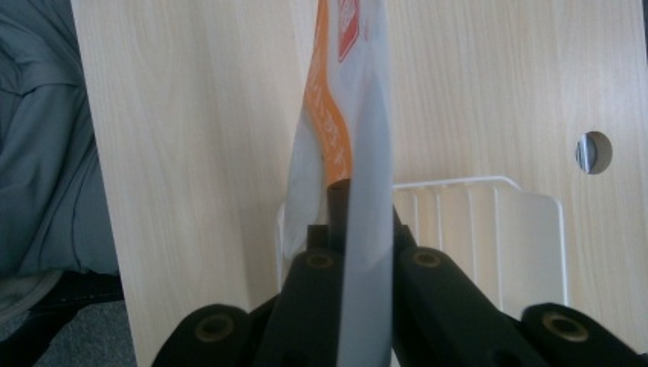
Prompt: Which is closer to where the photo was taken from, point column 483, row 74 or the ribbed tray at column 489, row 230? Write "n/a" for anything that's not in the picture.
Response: the ribbed tray at column 489, row 230

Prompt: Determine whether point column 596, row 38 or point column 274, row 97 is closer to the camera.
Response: point column 274, row 97

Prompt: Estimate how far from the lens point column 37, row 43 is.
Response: 31.7 cm

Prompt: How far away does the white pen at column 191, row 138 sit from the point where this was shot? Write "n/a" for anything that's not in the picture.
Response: n/a

